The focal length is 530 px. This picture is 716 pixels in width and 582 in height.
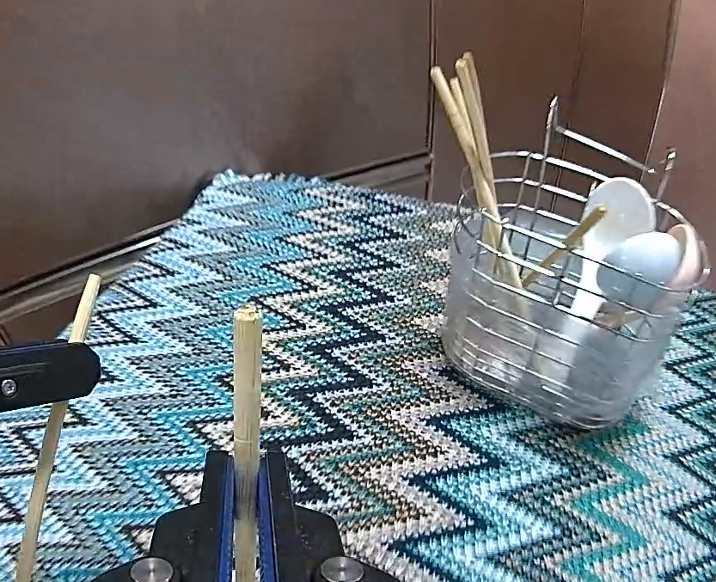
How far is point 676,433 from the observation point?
12.38 inches

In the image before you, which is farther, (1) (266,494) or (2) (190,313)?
(2) (190,313)

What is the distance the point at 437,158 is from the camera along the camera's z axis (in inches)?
27.19

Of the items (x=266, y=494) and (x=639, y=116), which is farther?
(x=639, y=116)

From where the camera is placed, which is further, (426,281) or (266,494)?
(426,281)

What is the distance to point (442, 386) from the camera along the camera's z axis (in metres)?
0.345

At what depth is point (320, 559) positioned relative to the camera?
0.083 m

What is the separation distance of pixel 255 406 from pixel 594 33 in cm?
82.4

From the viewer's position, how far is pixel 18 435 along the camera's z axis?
0.301 m

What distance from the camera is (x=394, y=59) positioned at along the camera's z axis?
56.4cm

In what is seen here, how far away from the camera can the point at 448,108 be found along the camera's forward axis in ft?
0.913

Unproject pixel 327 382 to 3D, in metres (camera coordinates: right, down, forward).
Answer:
(-0.020, 0.060, 0.346)

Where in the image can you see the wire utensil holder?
(559, 331)

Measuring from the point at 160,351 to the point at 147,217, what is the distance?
0.215 metres

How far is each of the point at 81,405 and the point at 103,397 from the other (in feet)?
0.057

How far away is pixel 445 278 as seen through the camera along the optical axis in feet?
1.379

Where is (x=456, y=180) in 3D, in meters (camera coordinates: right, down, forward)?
(0.144, -0.155, 0.736)

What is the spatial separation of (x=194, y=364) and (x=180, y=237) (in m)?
0.157
